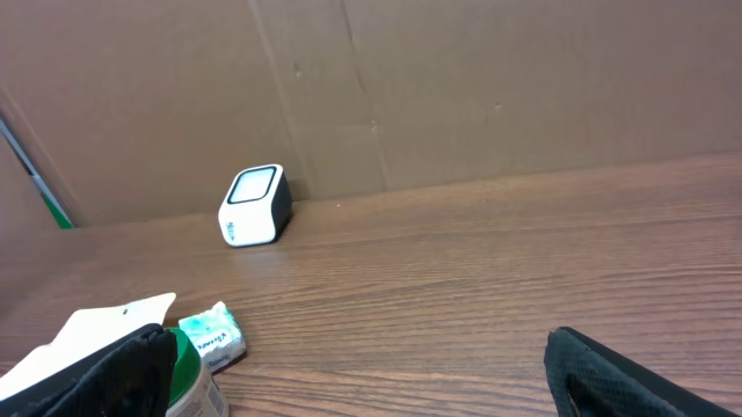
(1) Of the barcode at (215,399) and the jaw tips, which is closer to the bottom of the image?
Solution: The barcode at (215,399)
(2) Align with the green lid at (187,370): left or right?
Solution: Left
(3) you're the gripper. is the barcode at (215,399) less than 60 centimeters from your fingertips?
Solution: Yes
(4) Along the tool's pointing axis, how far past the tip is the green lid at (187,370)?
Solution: About 11.8 centimeters
